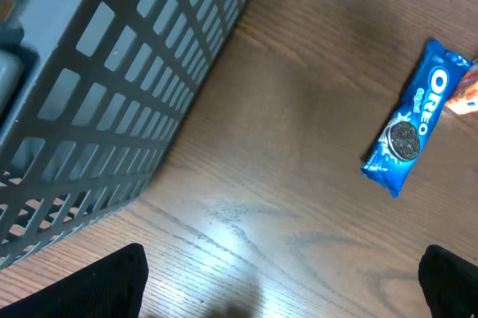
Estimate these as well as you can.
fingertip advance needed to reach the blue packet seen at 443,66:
30 centimetres.
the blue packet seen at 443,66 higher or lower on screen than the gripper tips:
Higher.
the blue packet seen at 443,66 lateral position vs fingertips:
Right 20 centimetres.
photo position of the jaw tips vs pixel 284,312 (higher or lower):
Higher.
